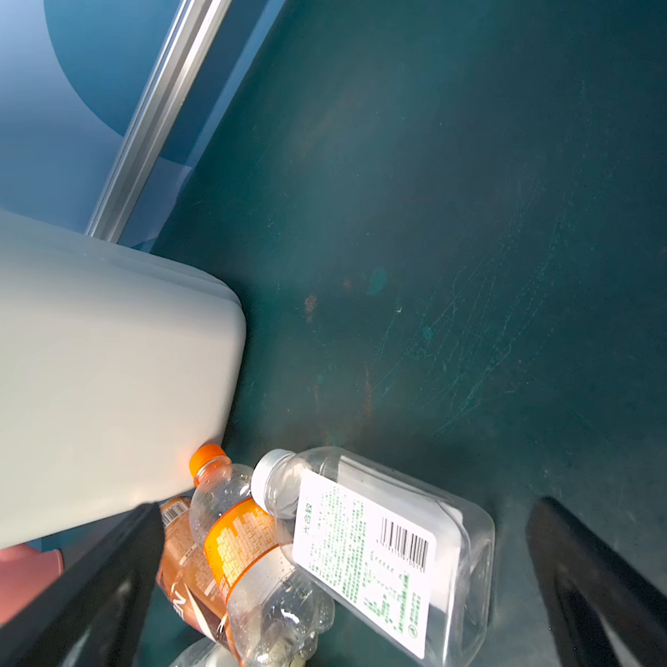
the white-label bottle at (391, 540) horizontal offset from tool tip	Right by 3 cm
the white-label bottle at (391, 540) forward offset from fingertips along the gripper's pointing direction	6 cm
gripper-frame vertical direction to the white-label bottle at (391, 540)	Down
